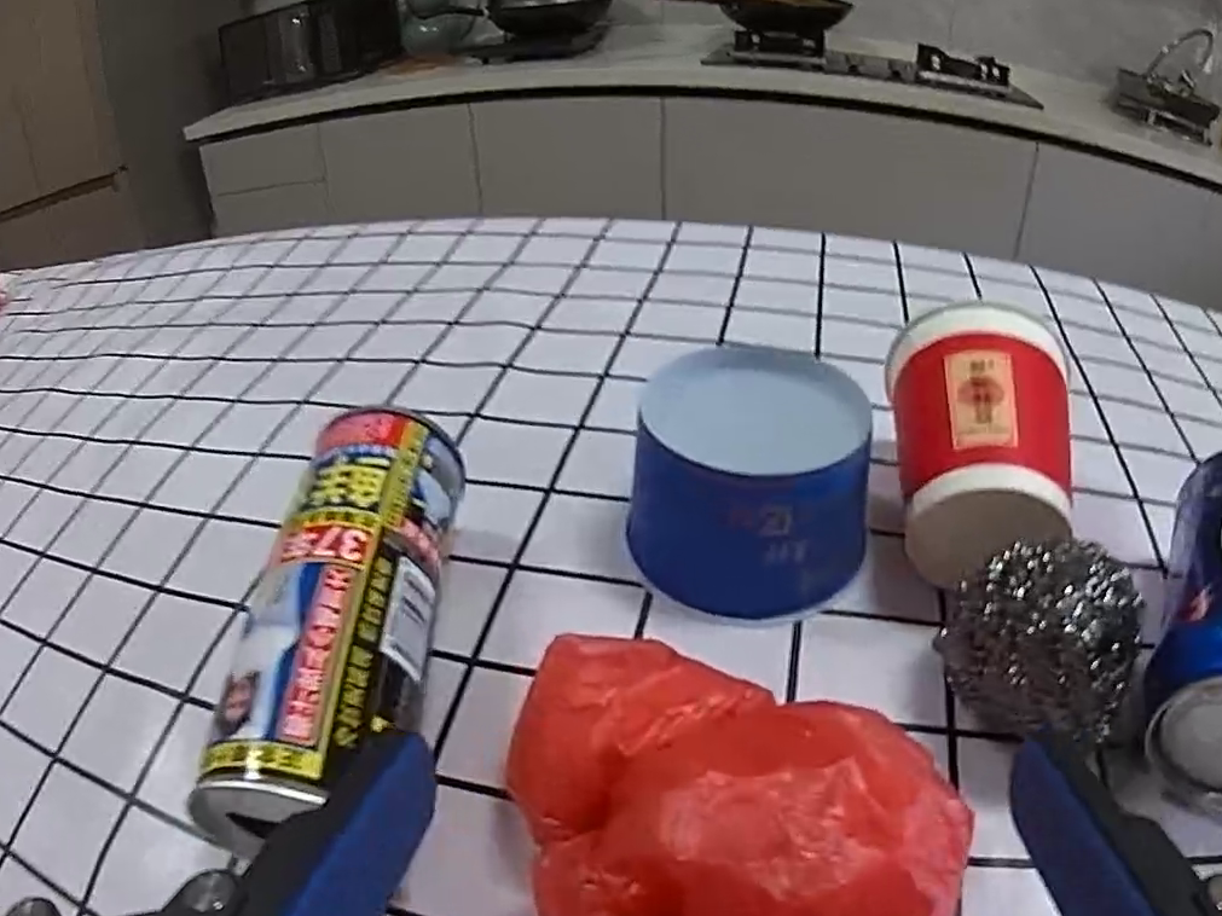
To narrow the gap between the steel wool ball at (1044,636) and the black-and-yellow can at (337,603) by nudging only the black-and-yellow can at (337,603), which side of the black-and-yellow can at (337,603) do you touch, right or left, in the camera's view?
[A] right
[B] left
[B]
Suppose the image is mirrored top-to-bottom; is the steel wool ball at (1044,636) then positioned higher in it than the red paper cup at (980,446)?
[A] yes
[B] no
[A]
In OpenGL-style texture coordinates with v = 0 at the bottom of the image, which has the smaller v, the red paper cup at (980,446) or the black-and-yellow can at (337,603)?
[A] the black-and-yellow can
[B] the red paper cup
[A]
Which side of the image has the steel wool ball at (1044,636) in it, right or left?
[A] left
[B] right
[B]
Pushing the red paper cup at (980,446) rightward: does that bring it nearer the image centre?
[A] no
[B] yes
[A]
